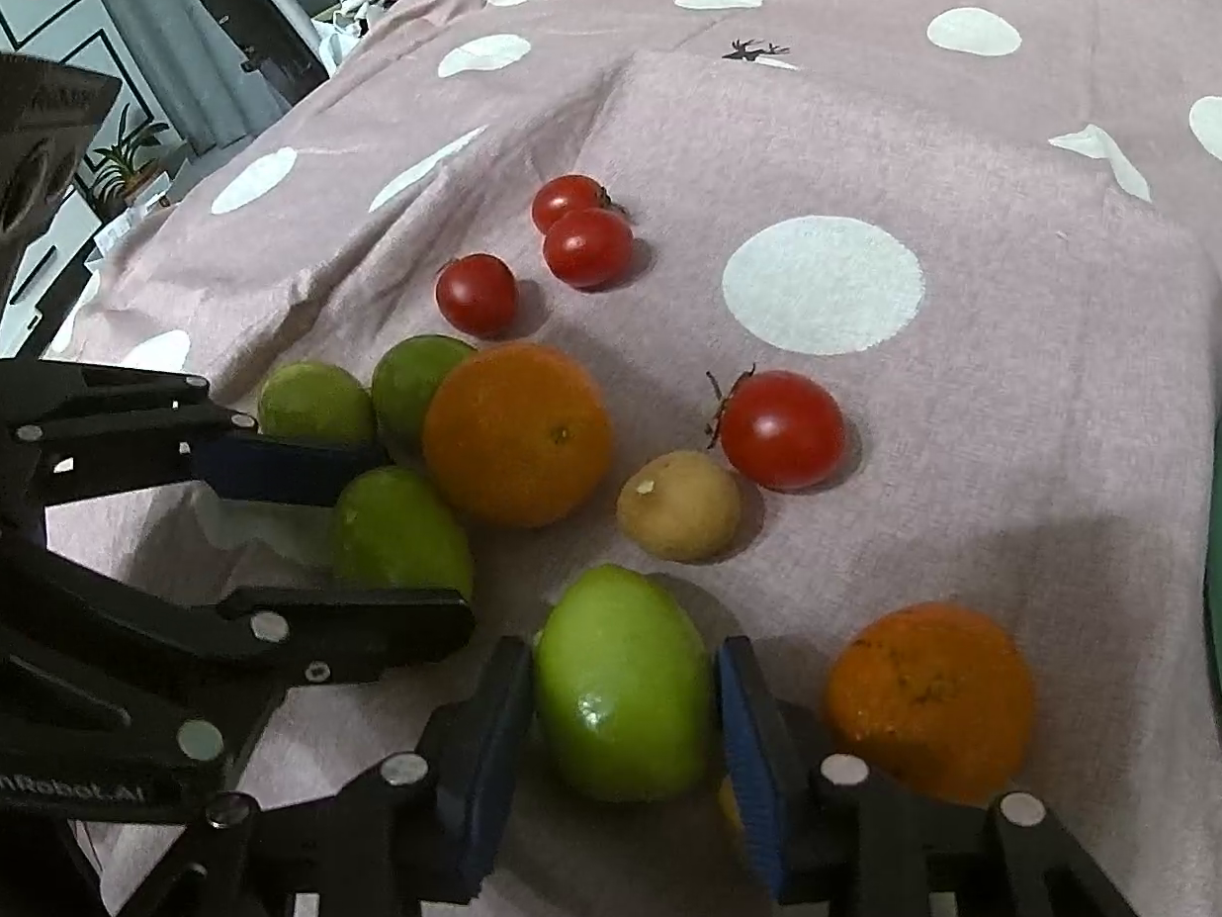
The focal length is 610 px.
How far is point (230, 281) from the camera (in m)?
0.250
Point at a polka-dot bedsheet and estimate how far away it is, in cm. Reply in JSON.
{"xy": [981, 144], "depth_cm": 17.8}
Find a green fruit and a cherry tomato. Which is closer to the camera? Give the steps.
Green fruit: at (624, 680), depth ≈ 10.4 cm
Cherry tomato: at (476, 292), depth ≈ 18.6 cm
Depths: 10.4 < 18.6
Closer: green fruit
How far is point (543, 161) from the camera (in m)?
0.226
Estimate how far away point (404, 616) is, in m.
0.113
